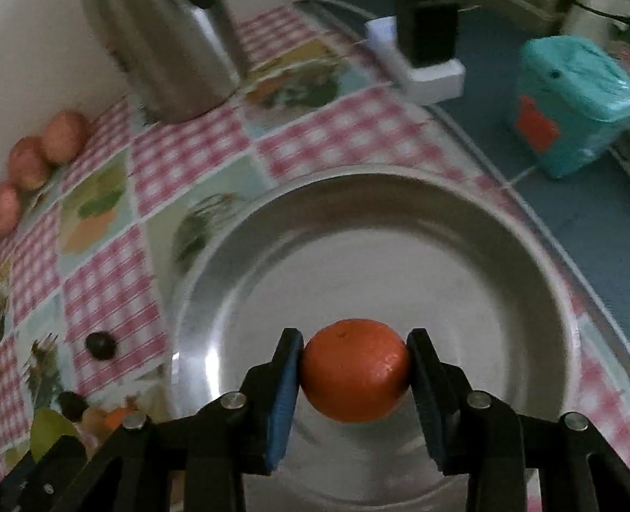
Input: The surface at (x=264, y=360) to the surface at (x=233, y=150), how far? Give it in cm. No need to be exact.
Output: About 17 cm, straight-line.
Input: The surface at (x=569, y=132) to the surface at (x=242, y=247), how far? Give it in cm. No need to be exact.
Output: About 23 cm, straight-line.
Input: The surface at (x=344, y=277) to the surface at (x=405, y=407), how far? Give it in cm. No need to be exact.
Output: About 9 cm, straight-line.
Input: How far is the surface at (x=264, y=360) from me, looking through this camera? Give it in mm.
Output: About 202 mm from the camera.
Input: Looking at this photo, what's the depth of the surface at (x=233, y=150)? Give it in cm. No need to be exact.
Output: I'd estimate 27 cm.
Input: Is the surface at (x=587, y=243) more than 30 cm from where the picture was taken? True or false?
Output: False
